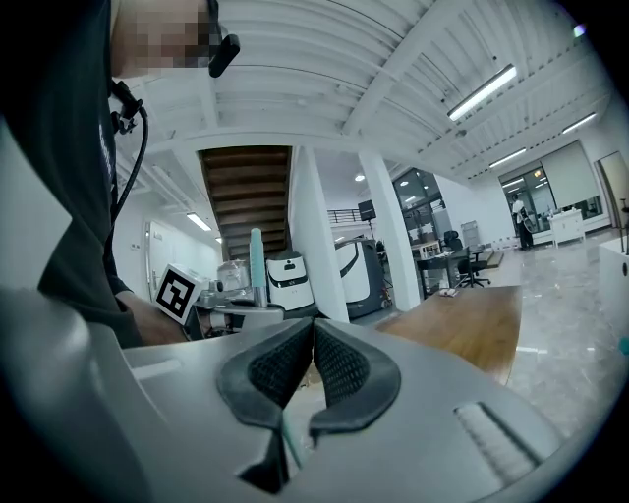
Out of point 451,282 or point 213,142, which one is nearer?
point 213,142

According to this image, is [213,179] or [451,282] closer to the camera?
[451,282]

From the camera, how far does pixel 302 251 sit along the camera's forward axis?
2474 millimetres

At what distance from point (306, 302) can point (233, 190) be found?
1962mm

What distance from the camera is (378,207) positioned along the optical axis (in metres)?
1.866

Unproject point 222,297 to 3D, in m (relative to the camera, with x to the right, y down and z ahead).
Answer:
(-0.156, 0.093, 0.216)

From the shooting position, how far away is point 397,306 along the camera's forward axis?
5.680 ft

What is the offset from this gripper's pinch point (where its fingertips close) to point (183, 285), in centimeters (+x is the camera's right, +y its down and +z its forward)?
(-17.0, 0.5, 4.7)

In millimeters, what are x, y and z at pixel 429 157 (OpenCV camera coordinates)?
(2311, -1709, 2329)

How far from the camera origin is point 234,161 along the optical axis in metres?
1.715

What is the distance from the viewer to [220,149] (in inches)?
61.34

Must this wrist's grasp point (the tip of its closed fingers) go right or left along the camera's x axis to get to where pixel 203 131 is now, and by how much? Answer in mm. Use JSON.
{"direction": "left", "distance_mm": 1155}

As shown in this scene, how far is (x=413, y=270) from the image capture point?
1.649 metres

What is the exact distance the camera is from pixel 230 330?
17.9 centimetres

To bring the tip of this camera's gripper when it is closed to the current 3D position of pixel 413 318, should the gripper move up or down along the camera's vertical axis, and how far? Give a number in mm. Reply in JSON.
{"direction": "down", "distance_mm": 364}

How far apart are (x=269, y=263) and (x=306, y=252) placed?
0.569 meters

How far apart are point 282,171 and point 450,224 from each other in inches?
231.27

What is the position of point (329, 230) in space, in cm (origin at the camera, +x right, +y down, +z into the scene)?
(15.1, -12.7, 163.4)

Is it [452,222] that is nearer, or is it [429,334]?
[429,334]

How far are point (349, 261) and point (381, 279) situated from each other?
0.591 meters

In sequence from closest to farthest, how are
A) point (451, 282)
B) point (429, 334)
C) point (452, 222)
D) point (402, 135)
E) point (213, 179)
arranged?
point (429, 334) → point (451, 282) → point (213, 179) → point (402, 135) → point (452, 222)

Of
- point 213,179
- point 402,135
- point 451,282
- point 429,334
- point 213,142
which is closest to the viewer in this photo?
point 429,334

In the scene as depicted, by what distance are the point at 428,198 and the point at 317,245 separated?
5.714 m

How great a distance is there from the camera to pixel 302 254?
2497mm

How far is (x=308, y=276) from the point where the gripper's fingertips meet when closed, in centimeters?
225.6

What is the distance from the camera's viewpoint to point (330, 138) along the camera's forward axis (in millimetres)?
1651

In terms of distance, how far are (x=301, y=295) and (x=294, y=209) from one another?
4.789 feet
